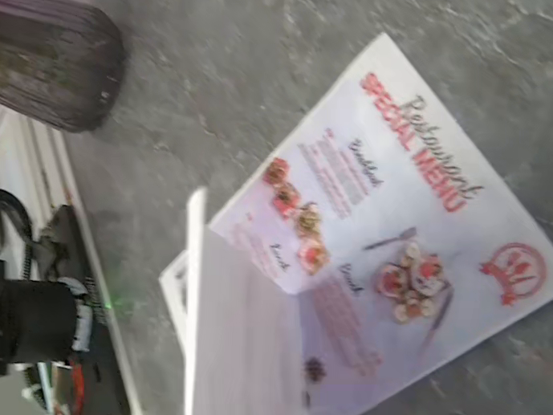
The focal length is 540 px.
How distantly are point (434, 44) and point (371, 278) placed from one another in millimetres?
104

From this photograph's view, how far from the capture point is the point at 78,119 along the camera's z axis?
0.44 metres

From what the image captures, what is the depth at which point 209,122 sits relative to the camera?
1.178 feet

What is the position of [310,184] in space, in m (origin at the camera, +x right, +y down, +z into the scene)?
(0.016, -0.012, 0.300)

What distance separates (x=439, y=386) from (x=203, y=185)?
0.600ft

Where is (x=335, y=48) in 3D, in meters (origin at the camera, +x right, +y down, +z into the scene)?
(0.028, -0.079, 0.303)

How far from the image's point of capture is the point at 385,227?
269 mm

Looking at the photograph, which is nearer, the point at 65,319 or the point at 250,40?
the point at 250,40

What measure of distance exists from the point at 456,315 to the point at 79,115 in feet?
1.07

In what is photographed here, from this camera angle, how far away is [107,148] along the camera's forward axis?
0.44m

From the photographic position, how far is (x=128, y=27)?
0.44 metres

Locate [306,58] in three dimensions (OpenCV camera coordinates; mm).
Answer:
(14, -78, 314)

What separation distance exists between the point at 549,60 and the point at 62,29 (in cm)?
33.2

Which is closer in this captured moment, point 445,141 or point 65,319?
point 445,141

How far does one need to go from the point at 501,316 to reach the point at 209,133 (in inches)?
7.93

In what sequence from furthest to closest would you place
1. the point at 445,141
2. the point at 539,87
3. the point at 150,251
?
the point at 150,251
the point at 445,141
the point at 539,87

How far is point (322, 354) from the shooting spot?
28.1 cm

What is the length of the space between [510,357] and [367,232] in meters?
0.08

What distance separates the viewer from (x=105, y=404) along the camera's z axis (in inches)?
15.17

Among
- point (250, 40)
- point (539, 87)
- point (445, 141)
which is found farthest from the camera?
point (250, 40)

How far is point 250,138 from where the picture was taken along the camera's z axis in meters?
0.33

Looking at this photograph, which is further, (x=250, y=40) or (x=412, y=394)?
(x=250, y=40)

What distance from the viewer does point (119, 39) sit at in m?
0.44
